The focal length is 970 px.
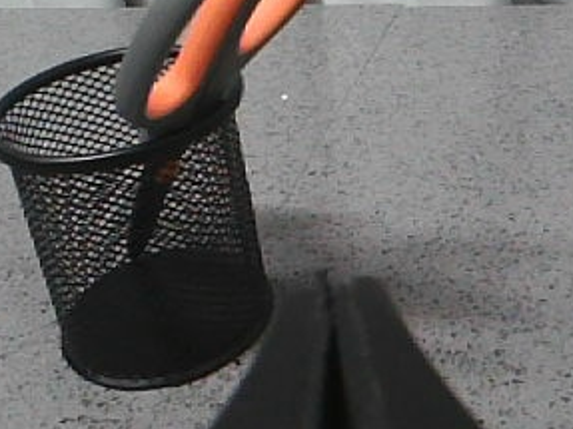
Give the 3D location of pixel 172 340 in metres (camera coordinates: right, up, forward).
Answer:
(-0.039, -0.043, 0.352)

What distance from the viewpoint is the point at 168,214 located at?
32.6 centimetres

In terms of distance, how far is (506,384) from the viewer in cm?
33.2

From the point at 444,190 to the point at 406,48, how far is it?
6.28 inches

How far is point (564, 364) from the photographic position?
334 mm

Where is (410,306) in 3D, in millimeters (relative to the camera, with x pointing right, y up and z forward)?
(47, -34, 373)

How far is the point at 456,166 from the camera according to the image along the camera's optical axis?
0.45 metres

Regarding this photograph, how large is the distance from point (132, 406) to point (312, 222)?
0.12 meters

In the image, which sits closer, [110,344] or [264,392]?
[264,392]

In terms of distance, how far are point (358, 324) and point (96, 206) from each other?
0.745 feet

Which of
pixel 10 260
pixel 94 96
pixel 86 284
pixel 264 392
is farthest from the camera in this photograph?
pixel 10 260

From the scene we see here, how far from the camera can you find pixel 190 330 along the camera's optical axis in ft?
1.16

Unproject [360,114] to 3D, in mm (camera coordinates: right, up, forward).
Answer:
(39, 52, 512)

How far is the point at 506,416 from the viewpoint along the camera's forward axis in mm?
320

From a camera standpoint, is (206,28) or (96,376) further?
(96,376)

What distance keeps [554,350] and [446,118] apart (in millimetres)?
180

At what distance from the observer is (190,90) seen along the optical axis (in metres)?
0.29

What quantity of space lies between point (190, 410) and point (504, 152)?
19.7cm

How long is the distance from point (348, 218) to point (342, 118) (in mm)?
95

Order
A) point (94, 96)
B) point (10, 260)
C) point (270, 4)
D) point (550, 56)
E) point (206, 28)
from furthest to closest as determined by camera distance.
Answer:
point (550, 56) > point (10, 260) > point (94, 96) > point (270, 4) > point (206, 28)

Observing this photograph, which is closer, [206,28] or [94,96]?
[206,28]

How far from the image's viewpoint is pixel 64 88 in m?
0.37

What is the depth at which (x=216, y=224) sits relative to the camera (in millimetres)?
342
